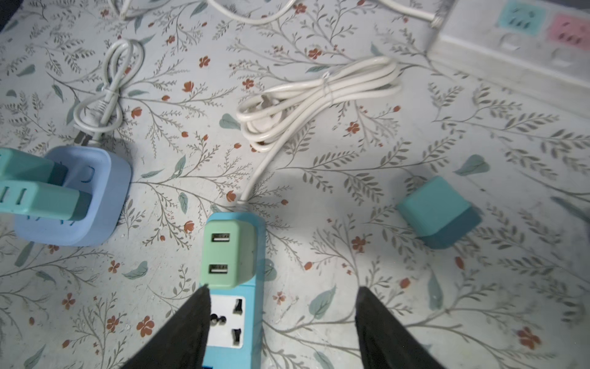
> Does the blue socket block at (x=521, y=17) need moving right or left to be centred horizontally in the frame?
left
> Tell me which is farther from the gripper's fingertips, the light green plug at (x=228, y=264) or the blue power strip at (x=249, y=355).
the blue power strip
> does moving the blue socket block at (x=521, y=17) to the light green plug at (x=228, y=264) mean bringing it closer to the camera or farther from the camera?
closer
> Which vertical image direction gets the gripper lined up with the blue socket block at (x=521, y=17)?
up
